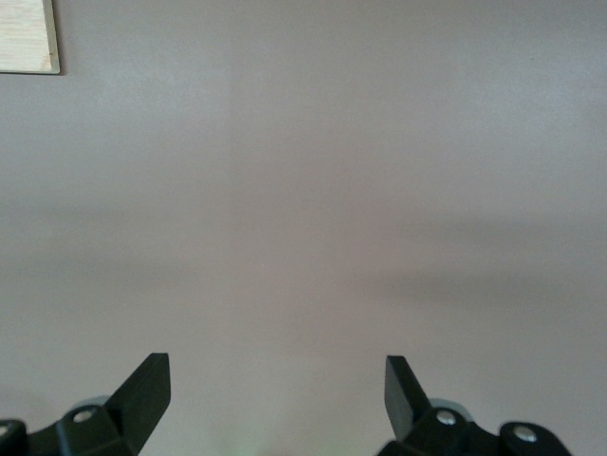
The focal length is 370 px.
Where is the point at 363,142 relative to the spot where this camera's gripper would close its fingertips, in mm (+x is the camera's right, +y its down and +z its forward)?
(88, -177, 327)

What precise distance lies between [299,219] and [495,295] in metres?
0.307

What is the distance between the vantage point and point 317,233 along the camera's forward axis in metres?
0.525

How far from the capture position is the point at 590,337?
0.540 m

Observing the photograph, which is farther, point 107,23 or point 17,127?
point 17,127

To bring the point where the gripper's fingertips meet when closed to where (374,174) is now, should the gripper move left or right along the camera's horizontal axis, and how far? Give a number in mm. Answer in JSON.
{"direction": "right", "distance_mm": 104}

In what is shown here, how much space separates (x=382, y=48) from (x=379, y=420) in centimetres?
55.6

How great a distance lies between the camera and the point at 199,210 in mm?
526

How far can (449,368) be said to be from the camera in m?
0.565

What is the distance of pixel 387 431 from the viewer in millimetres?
599

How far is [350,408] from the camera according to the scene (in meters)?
0.592

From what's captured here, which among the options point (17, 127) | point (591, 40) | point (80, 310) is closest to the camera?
point (591, 40)

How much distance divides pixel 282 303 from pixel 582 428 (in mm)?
515

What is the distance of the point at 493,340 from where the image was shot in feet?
1.803

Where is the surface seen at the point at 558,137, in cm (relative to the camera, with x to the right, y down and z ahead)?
(33.1, -12.1, 47.7)

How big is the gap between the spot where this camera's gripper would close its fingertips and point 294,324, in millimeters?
407

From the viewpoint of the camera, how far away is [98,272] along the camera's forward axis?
55.8 centimetres

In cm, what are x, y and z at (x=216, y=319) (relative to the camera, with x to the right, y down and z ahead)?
(-13.8, 13.9, 56.7)

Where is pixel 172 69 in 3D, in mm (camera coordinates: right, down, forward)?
(-177, -211, 482)

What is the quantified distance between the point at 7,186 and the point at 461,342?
0.713 m

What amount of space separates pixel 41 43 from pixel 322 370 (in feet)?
1.984

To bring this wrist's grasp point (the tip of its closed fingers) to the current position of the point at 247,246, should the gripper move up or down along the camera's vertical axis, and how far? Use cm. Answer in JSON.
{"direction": "up", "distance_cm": 3.5}

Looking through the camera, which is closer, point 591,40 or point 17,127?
point 591,40

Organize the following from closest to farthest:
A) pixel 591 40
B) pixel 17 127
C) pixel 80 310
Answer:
pixel 591 40, pixel 17 127, pixel 80 310

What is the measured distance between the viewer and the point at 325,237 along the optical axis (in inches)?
20.69

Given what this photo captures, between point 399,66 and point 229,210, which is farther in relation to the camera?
point 229,210

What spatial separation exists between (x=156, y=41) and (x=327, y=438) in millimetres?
651
